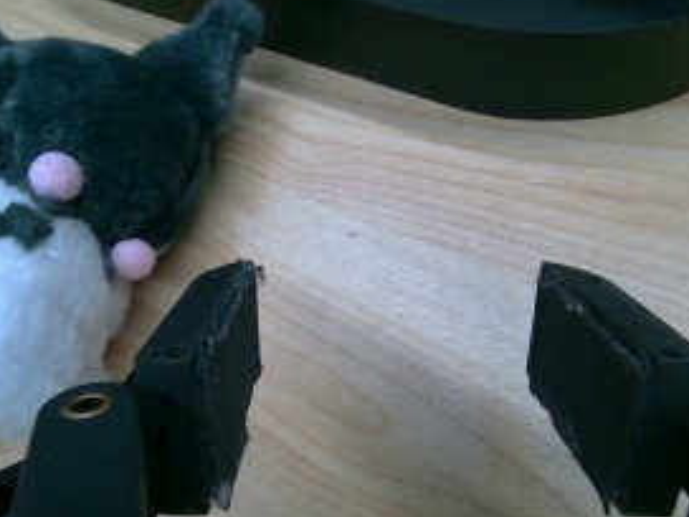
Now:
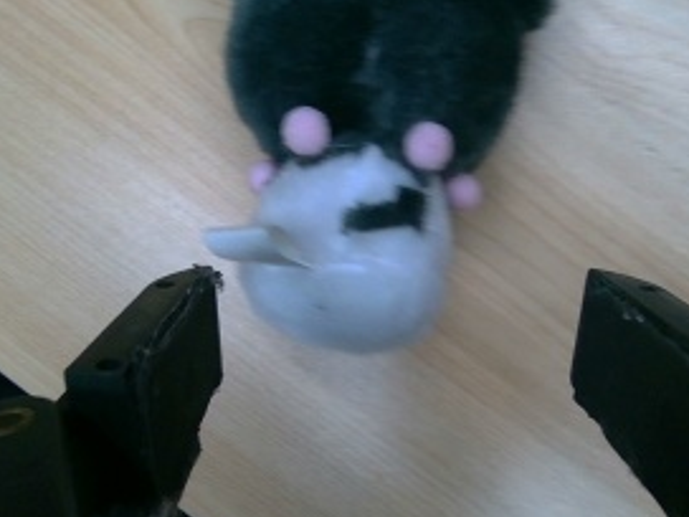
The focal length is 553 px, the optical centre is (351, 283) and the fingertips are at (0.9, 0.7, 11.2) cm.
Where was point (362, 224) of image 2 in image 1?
out of view
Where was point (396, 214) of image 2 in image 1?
out of view
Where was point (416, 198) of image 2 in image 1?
[36, 221]
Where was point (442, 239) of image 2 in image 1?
[73, 276]
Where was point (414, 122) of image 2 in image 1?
[41, 154]
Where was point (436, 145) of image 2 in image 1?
[58, 169]
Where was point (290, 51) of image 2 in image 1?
out of view
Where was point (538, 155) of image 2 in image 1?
[249, 251]
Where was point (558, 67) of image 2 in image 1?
[265, 178]
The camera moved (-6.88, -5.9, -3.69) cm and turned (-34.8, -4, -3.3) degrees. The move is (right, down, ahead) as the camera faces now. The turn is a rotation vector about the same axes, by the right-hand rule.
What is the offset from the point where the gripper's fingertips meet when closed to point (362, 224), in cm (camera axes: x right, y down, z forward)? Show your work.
Same point in image 1: out of view, so can't triangulate
Estimated depth ≈ 11.8 cm
Right of the camera = (x - centre x) · depth / focal length = (362 - 351) · 11.8 / 553 = 0.2 cm
Down from the camera = (y - centre y) · depth / focal length = (224 - 283) · 11.8 / 553 = -1.3 cm
From the fingertips = (right, down, depth) - fingertips = (0.2, -1.3, 11.8) - (0.9, 0.7, 11.2) = (-0.7, -2.0, 0.6) cm
Would closing now pinch that exact spot? maybe
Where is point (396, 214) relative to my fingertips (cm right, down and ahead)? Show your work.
Same point in image 1: out of view, so can't triangulate
Estimated depth ≈ 11.9 cm
Right of the camera = (x - centre x) · depth / focal length = (396 - 351) · 11.9 / 553 = 1.0 cm
Down from the camera = (y - centre y) · depth / focal length = (214 - 283) · 11.9 / 553 = -1.5 cm
From the fingertips = (right, down, depth) - fingertips = (1.0, -1.5, 11.9) - (0.9, 0.7, 11.2) = (0.1, -2.2, 0.7) cm
Would closing now pinch that exact spot? no
